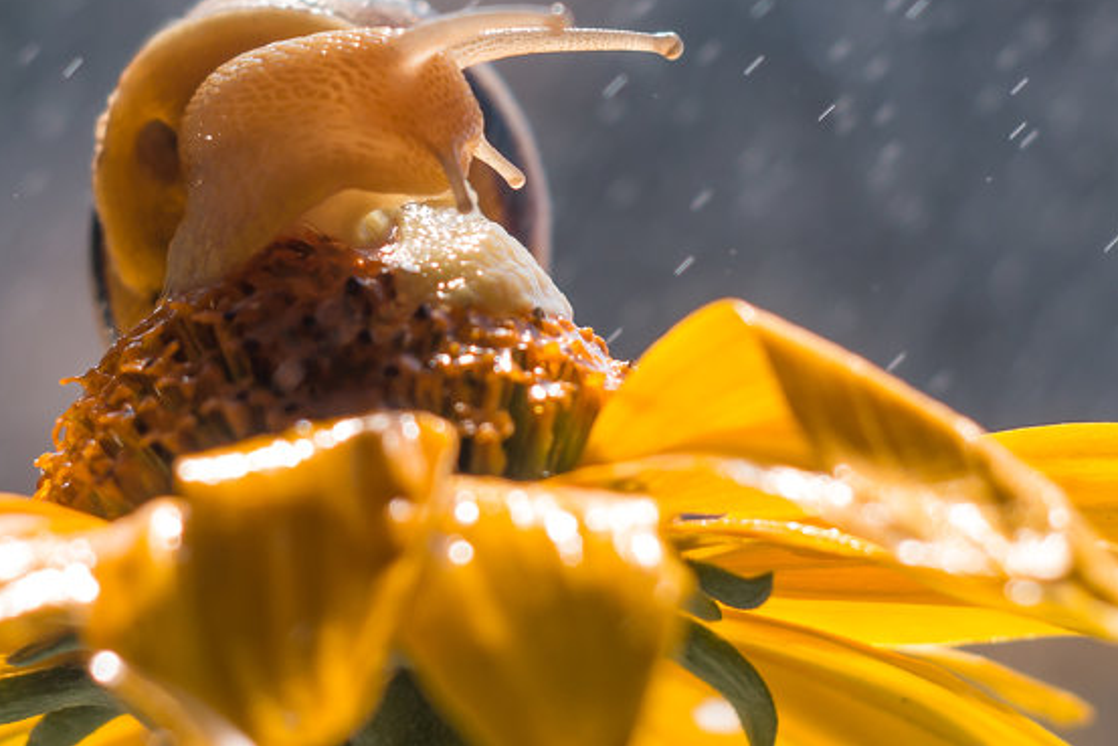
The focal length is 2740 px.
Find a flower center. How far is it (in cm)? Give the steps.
Location: (322, 370)
Edges: (59, 419), (603, 350)
Apparent size = sqrt((603 - 59)**2 + (419 - 350)**2) = 548 px
True size ~ 2.0 cm
Depth = focal length * true size / apparent size = 2740 * 2.0 / 548 = 10.0 cm
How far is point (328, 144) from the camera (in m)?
0.103
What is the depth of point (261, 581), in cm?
8.0
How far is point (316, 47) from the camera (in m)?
0.105
